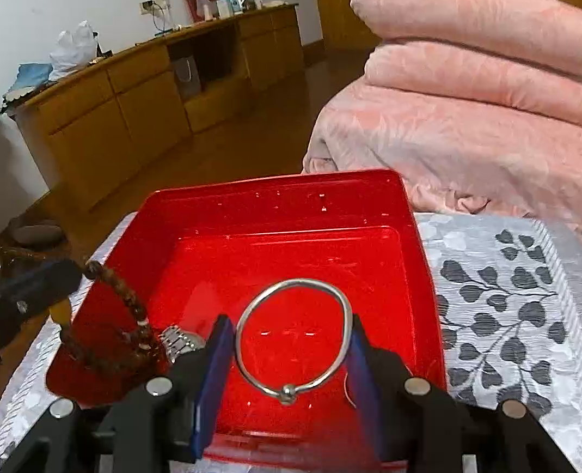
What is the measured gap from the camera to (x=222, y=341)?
0.10 m

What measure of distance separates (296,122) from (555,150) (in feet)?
4.76

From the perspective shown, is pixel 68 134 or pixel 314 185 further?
pixel 68 134

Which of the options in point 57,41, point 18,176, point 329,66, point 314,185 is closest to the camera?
point 314,185

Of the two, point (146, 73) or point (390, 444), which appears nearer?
point (390, 444)

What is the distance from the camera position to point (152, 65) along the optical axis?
56.33 inches

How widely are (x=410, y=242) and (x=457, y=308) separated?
0.218 ft

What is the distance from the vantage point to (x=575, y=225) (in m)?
0.48

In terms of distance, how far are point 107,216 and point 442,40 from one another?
1.48 meters

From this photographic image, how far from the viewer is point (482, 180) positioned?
0.56 m

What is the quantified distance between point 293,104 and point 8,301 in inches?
83.10

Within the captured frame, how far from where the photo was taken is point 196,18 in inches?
79.33

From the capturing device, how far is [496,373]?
0.625ft

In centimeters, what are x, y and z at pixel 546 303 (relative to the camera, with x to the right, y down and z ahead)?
(21.6, 5.5, 21.9)

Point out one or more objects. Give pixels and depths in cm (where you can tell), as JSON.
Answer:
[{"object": "silver watch band", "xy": [181, 340]}, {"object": "grey leaf-patterned cloth", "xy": [504, 321], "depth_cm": 21.9}, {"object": "silver bangle", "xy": [287, 392]}, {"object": "red tray", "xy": [276, 186], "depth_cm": 30.6}]

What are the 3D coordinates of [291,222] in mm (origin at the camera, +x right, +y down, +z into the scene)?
(0, -14, 329)

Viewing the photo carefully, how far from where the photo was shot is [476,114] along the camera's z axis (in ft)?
2.04

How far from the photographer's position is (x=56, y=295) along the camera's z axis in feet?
0.42
